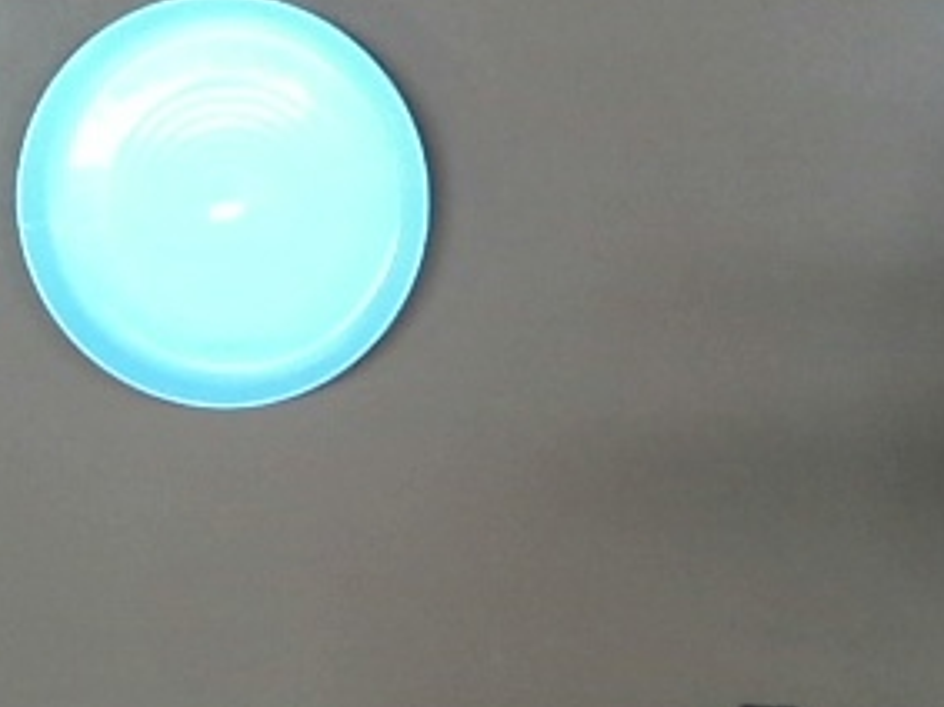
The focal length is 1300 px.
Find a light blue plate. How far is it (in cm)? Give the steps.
Position in the image: (218, 175)
Endpoints: (18, 200), (428, 200)
Size in the image = 428 − 18 = 410 px
True size ≈ 18.6 cm
Distance from the camera = focal length × true size / size in the image = 1300 × 18.6 / 410 = 59.0 cm
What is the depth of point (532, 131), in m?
0.591
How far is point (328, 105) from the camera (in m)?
0.583
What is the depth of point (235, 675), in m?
0.619
